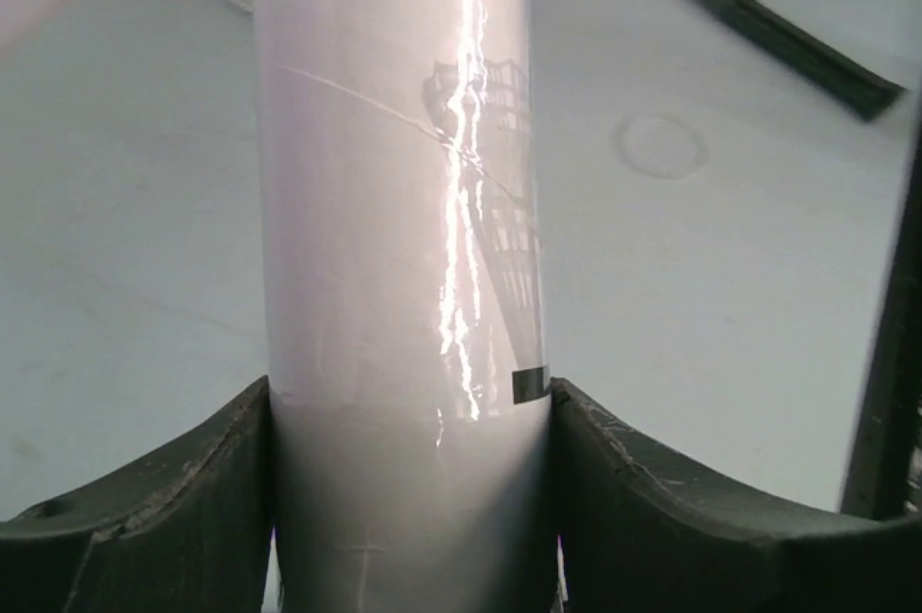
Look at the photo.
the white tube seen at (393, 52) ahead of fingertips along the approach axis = 22 mm.
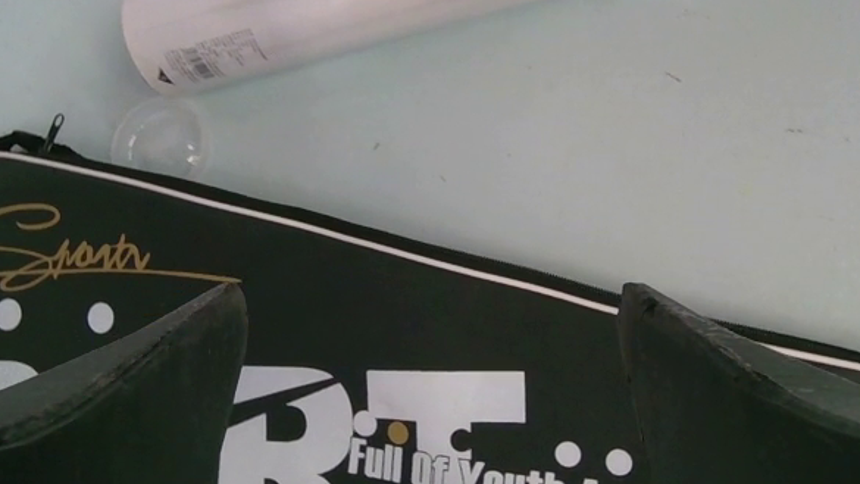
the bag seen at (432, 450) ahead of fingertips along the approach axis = 33 mm.
